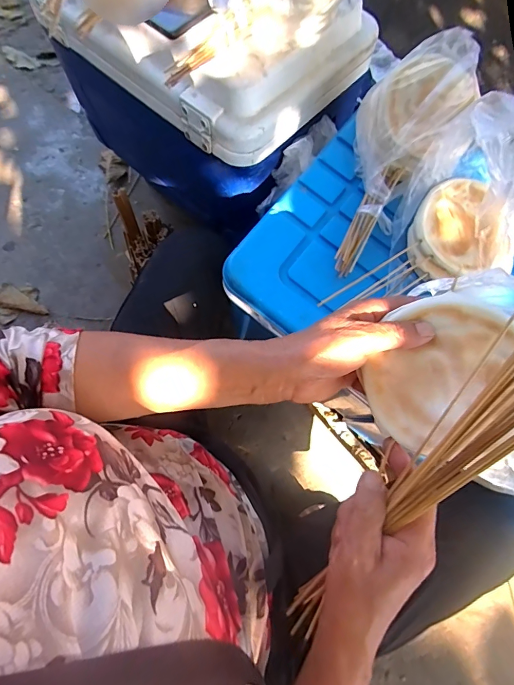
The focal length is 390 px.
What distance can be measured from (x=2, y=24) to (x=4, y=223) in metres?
0.811

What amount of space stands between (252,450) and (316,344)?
643mm

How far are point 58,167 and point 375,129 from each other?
3.314 feet

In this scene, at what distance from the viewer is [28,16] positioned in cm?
130.1

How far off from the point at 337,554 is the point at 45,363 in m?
0.253

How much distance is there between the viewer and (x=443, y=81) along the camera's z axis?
0.442 m

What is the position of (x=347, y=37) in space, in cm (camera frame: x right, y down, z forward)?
(12.7, -43.1, 55.4)

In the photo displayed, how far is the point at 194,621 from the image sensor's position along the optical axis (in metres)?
0.227

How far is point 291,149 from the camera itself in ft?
1.857

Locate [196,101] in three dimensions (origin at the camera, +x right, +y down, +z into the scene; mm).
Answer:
(-81, -321, 523)

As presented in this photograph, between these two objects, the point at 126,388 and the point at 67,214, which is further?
the point at 67,214

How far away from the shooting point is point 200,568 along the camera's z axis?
0.259m

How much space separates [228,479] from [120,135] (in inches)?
27.52

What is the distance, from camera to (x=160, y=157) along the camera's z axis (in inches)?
27.97

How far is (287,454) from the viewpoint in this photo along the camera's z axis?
33.93 inches

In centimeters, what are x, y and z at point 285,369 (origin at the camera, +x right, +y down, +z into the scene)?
(2.0, 1.9, 28.3)

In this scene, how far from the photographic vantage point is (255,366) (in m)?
0.287

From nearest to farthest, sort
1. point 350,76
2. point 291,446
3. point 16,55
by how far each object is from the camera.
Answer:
point 350,76 < point 291,446 < point 16,55

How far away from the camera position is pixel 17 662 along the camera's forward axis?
15.5 centimetres

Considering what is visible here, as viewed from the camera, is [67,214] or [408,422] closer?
[408,422]

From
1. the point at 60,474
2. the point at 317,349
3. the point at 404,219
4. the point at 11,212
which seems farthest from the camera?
the point at 11,212

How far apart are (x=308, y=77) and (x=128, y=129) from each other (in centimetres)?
36.4

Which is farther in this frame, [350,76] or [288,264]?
[350,76]
